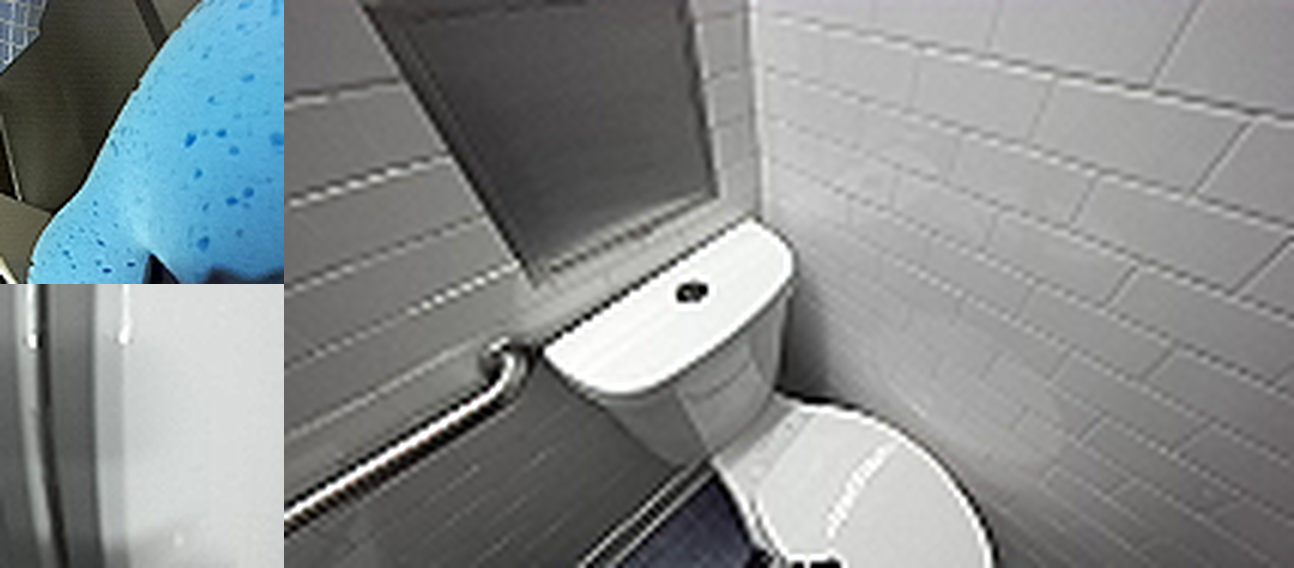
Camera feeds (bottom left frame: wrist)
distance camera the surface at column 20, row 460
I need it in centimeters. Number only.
10.4
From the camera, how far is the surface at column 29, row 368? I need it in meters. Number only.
0.100
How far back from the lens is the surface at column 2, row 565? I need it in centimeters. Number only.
12.7
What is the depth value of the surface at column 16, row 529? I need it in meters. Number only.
0.110
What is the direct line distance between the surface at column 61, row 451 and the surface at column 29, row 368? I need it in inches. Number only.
0.8
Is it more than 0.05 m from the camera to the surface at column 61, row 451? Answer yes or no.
Yes.
